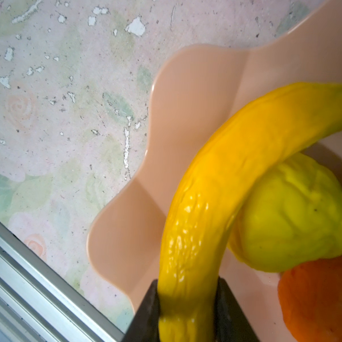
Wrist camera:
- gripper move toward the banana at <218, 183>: 1 cm right; 5 cm up; 0 cm forward.
